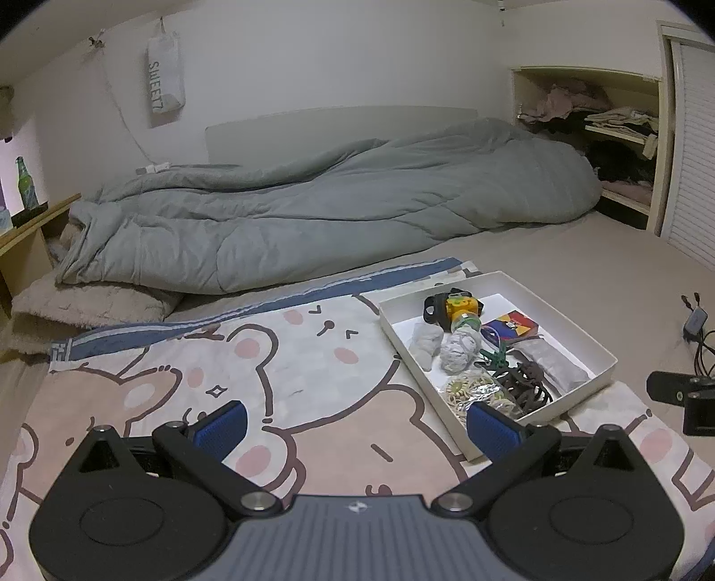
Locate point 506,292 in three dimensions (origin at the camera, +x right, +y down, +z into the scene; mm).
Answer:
(291, -67, 610)

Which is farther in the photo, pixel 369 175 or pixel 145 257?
pixel 369 175

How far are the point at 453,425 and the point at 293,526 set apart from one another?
1.151ft

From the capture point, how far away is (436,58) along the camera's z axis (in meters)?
1.043

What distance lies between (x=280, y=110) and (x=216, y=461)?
127.4 cm

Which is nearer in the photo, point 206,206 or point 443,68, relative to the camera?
point 206,206

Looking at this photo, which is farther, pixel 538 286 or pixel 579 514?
pixel 538 286

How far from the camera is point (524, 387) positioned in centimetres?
37.7

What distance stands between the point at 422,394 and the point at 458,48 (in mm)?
1473

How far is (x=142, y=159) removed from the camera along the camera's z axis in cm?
92.4

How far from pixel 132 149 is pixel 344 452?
124.3 centimetres

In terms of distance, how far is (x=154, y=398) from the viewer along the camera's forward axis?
1.538 feet

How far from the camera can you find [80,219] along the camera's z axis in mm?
527

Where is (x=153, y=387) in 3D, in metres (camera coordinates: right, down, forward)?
(-0.348, 0.102, 0.485)

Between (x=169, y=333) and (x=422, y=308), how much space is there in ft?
1.639

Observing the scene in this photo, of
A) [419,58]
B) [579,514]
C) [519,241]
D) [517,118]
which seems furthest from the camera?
[517,118]

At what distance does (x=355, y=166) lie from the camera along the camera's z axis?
3.317 feet

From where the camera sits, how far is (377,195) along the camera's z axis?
0.827 meters

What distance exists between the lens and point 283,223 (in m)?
0.778

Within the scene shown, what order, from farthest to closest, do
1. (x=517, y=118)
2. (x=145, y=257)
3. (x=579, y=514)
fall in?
(x=517, y=118)
(x=145, y=257)
(x=579, y=514)

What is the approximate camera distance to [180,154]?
3.194 feet

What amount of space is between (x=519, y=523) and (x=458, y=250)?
0.847 m

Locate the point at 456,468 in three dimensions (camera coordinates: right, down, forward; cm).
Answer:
(11.2, 16.1, 34.7)
